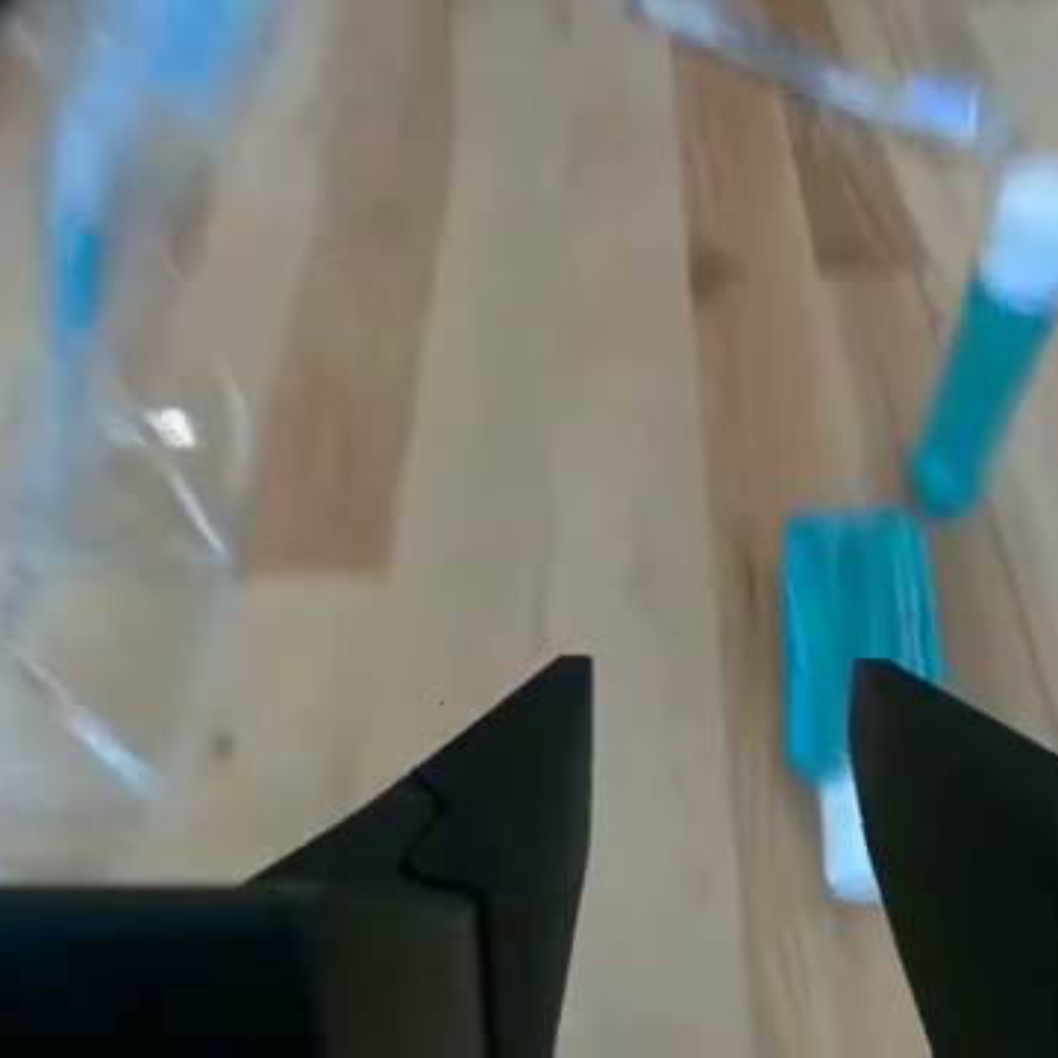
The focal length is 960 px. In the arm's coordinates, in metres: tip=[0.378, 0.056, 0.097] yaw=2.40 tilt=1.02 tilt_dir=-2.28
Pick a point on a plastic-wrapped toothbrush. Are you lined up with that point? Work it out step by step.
Plastic-wrapped toothbrush: pixel (930, 104)
Spot straight below the gripper: (714, 950)
Error right in the image ~ 0.101 m
Error up in the image ~ 0.310 m
Image right, in the arm's axes = (cos(yaw), sin(yaw)) = (cos(2.40), sin(2.40)) = (-0.737, 0.675)
Image up, in the arm's axes = (-sin(yaw), cos(yaw)) = (-0.675, -0.737)
Move = error right * image right + error up * image up = 0.101 * (-0.737, 0.675) + 0.310 * (-0.675, -0.737) = (-0.284, -0.160) m
Target = tip + move = (0.378, 0.056) + (-0.284, -0.160) = (0.094, -0.104) m
Distance to move = sqrt((-0.284)**2 + (-0.160)**2) = 0.326 m
Lined up (within 0.02 m)? 0.326 >= 0.02, so no
